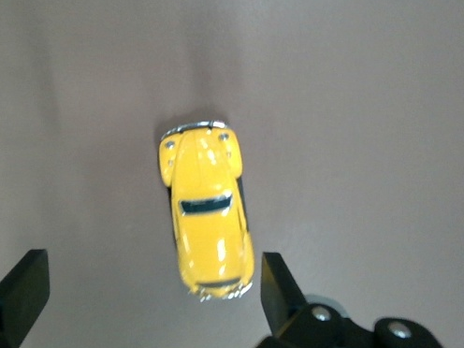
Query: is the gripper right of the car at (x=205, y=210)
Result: no
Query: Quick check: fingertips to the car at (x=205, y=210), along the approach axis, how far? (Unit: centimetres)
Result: approximately 3 centimetres
